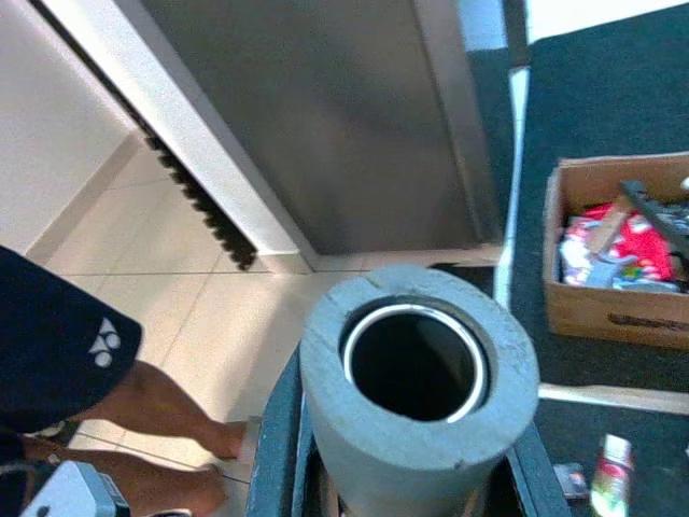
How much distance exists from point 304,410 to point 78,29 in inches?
39.63

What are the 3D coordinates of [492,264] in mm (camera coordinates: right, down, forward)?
(338, 28, 1007)

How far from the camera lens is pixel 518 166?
1166mm

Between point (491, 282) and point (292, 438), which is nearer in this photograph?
point (292, 438)

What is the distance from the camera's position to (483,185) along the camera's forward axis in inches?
35.42

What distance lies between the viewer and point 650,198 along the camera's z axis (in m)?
0.80

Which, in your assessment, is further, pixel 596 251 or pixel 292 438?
pixel 596 251

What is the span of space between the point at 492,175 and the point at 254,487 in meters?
0.88

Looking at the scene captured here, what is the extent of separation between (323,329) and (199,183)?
1.11 metres

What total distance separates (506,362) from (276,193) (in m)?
1.06

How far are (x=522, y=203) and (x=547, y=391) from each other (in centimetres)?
48.1

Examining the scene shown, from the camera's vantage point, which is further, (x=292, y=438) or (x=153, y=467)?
(x=153, y=467)

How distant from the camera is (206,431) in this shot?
914 mm

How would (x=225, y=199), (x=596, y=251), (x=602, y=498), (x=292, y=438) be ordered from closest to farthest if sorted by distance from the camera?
(x=292, y=438) → (x=602, y=498) → (x=596, y=251) → (x=225, y=199)

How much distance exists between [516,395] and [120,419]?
0.88 meters

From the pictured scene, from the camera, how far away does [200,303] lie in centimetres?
136.9

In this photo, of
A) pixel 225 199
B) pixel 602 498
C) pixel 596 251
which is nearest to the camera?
pixel 602 498

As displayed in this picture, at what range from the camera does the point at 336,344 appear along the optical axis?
0.06m

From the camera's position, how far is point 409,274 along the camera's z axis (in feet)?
0.23

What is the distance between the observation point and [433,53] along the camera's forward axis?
71.2 cm

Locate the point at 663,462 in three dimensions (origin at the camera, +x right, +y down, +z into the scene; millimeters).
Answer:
(483, 320, 665)

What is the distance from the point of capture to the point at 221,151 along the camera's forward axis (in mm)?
965

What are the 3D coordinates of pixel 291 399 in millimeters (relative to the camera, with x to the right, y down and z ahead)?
(-10, 26, 76)
